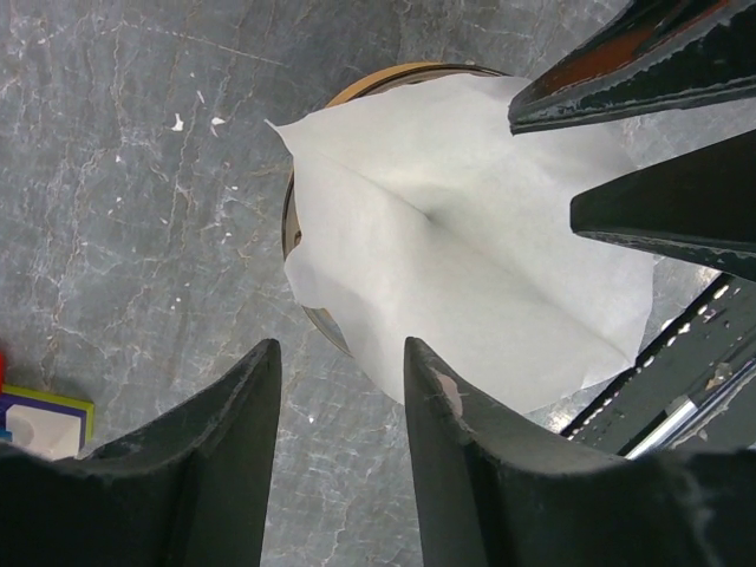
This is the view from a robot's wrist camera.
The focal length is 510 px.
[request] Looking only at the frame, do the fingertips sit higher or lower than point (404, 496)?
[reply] Higher.
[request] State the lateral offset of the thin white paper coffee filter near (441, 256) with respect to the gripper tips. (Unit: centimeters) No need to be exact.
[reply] 3 centimeters right.
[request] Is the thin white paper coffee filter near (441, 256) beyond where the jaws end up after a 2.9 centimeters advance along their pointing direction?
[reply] Yes.
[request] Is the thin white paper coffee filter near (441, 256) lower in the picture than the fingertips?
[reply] No.
